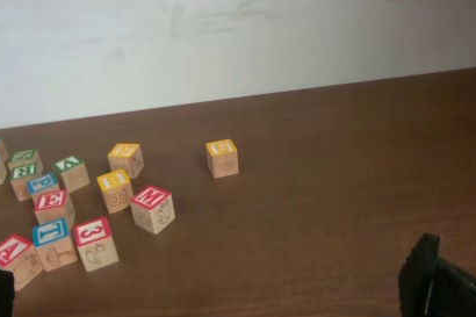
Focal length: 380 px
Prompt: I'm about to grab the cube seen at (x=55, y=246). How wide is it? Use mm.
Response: Close to 30 mm.

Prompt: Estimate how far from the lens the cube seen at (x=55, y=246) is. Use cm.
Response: About 32.8 cm from the camera.

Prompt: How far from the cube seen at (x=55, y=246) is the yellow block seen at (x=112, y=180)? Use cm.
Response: About 9.5 cm.

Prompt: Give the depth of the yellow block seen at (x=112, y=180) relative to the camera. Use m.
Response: The depth is 0.400 m.

